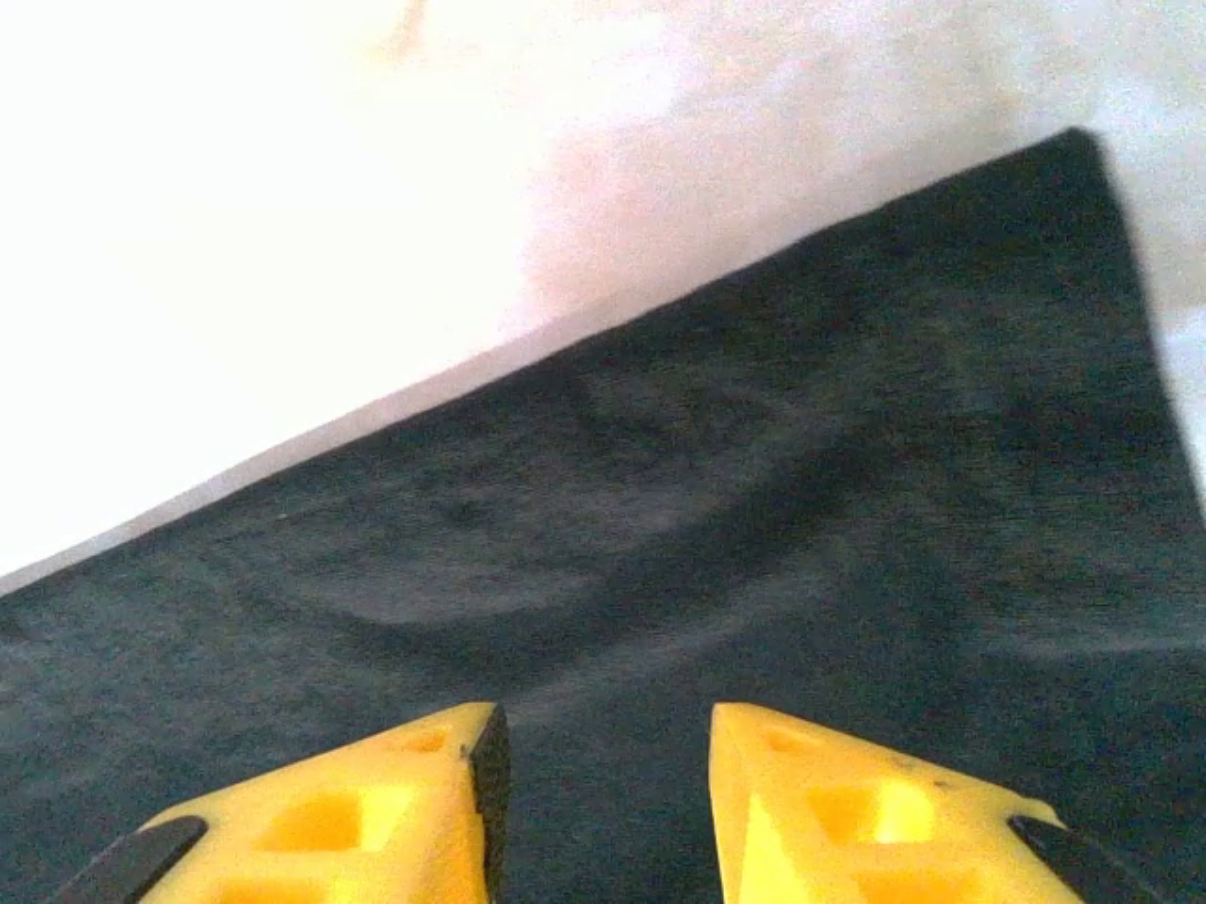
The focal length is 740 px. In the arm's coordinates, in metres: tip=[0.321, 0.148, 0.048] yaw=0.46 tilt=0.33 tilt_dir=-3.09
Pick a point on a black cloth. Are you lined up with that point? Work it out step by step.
Black cloth: pixel (863, 490)
Going straight down, the gripper lands at: (671, 597)
Gap right in the picture ≈ 0.029 m
Gap up in the picture ≈ 0.022 m
Picture right, in the arm's axes = (cos(yaw), sin(yaw)) = (cos(0.46), sin(0.46)) = (0.896, 0.444)
Picture up, in the arm's axes = (-sin(yaw), cos(yaw)) = (-0.444, 0.896)
Move = gap right * picture right + gap up * picture up = 0.029 * (0.896, 0.444) + 0.022 * (-0.444, 0.896) = (0.016, 0.033) m
Target = tip + move = (0.321, 0.148) + (0.016, 0.033) = (0.337, 0.181) m
Length of the move = sqrt(0.016^2 + 0.033^2) = 0.037 m
Lined up (within 0.02 m)? 0.037 >= 0.02, so no
